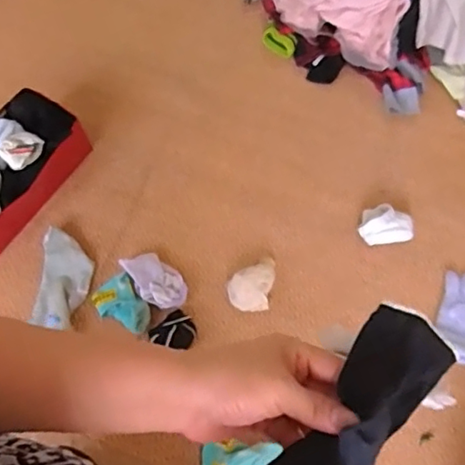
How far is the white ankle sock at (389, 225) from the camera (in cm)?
91.5
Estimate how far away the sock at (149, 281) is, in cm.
89.0
